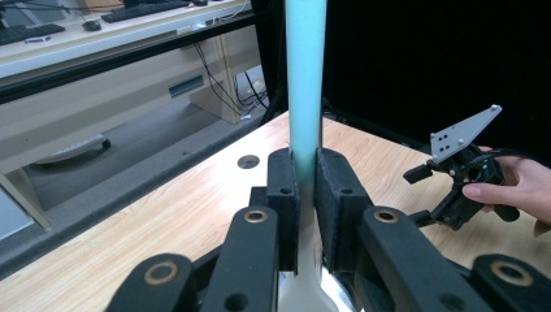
- Is the camera closer to point (109, 124) than to point (164, 225)? Answer yes or no.
= no
- I need to know if point (471, 128) is closer than 0.2 m to the camera. Answer yes or no.
= no
- Estimate the real-world distance between point (257, 14) and point (471, 128). Use meters. Just the number.
= 1.254
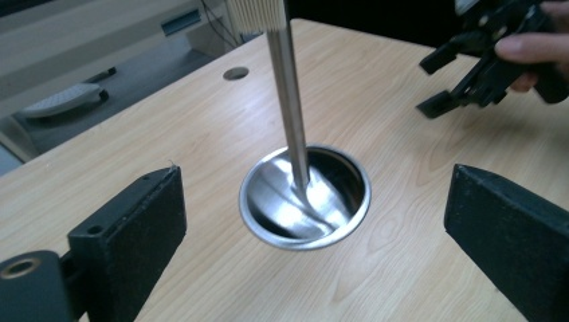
- Is the camera closer to point (412, 207) than to point (86, 38)? Answer yes or no.
= yes
- I need to know if point (408, 216) is closer than 0.5 m to the camera. Answer yes or no.
= yes
- Estimate the real-world distance between point (408, 216) and point (506, 63). Use meters. Just the number.
= 0.170
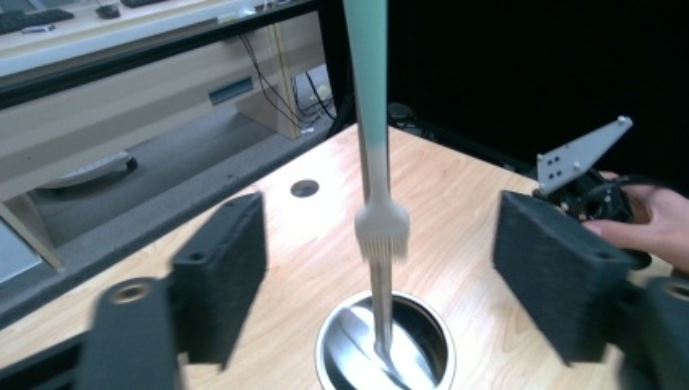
- Is the camera closer to point (415, 181) than to point (262, 72)? Answer yes or no.
= yes
- I need to know if point (611, 96) is closer than 0.3 m to the camera. Answer yes or no.
= no
- Estimate the real-world distance between point (262, 72) and point (259, 372). Use meters. Just the number.
= 1.479
